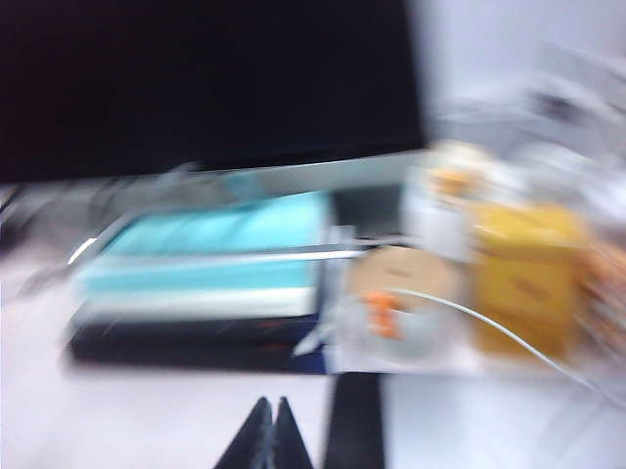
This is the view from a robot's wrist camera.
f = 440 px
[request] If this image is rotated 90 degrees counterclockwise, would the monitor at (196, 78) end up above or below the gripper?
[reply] below
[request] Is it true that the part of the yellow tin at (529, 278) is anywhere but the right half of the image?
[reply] no
